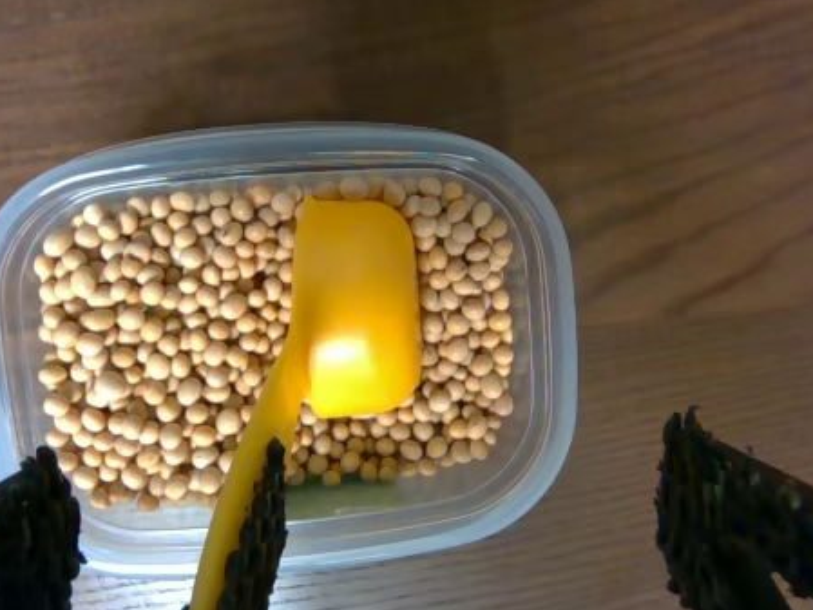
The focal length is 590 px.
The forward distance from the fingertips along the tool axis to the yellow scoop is 2.4 inches.
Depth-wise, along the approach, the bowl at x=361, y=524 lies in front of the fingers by 2.1 inches.
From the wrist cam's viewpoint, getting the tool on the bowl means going down.
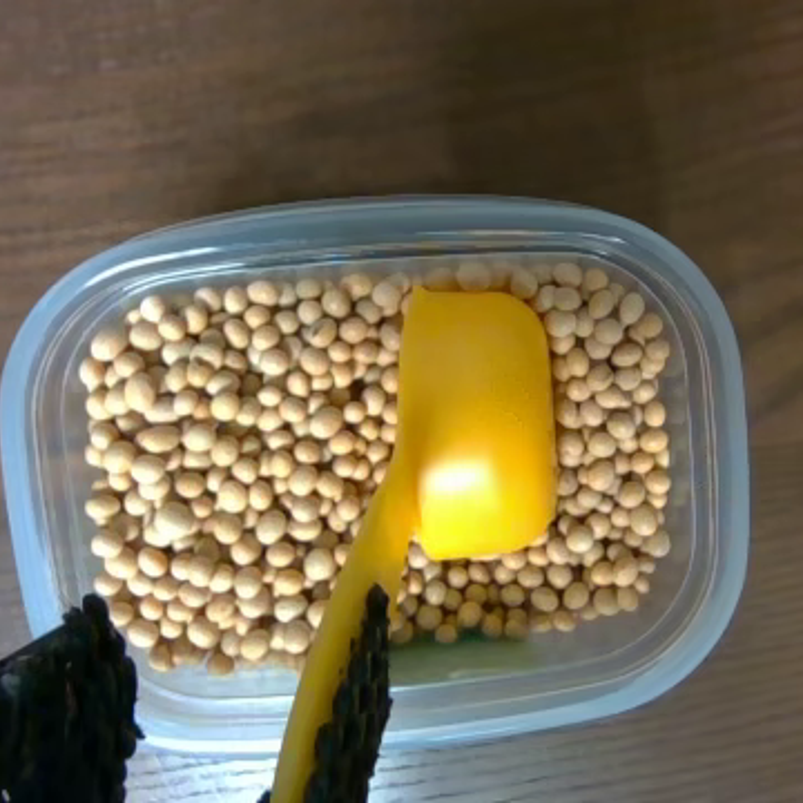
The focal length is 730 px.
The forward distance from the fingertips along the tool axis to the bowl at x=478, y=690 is 2.1 inches.
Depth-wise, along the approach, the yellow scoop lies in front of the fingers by 2.4 inches.
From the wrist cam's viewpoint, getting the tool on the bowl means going down.
